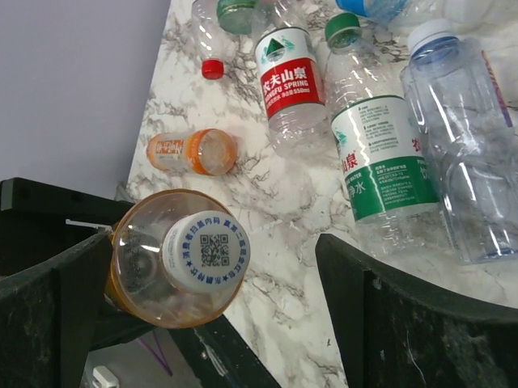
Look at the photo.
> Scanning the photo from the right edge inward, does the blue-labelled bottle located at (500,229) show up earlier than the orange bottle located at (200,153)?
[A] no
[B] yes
B
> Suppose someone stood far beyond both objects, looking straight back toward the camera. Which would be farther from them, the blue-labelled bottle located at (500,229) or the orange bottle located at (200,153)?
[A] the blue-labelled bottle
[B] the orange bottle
A
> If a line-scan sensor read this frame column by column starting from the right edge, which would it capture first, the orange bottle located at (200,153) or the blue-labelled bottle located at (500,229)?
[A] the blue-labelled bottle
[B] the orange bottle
A
